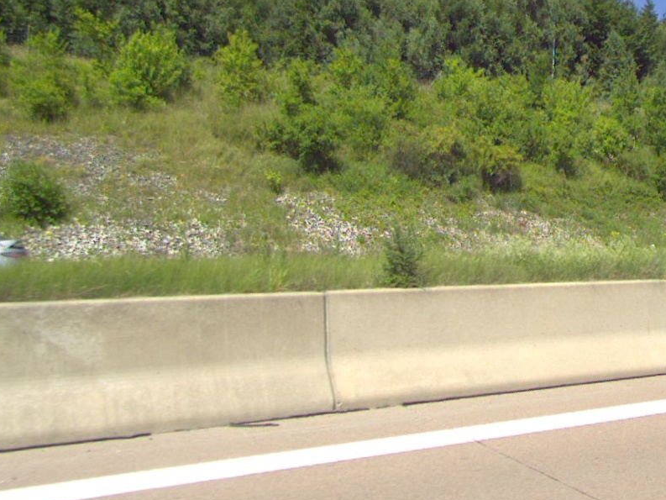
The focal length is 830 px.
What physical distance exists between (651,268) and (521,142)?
35724 millimetres

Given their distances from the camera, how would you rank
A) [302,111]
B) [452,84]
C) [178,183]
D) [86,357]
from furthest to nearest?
[452,84]
[302,111]
[178,183]
[86,357]

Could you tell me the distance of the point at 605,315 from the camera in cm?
728

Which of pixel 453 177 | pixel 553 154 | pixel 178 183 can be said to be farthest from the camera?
pixel 553 154

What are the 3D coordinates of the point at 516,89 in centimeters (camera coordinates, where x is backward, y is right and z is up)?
(-4746, 1080, 910)

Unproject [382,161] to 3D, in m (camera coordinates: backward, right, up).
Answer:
(-37.83, 2.34, 3.89)

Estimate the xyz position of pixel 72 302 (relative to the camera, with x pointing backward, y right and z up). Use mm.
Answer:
(-5544, -1616, -307)

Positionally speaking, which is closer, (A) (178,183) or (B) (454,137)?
(A) (178,183)

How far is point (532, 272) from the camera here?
7.23 m

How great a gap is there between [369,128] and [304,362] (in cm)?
3332

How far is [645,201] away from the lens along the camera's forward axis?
41444 mm

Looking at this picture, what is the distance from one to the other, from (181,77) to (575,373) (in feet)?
124

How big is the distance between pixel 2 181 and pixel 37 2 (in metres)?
29.3

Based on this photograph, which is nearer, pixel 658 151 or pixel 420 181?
pixel 420 181

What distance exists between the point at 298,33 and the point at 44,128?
34235 millimetres

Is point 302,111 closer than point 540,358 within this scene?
No

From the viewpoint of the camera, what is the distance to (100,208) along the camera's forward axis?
3040 centimetres

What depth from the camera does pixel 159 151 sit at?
35.7 m

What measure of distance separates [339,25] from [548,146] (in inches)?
1019

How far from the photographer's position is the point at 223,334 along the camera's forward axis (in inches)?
234

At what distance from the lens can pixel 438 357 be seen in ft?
21.5

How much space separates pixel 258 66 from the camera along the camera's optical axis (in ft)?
147

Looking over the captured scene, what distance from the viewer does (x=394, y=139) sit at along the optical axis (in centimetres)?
3758
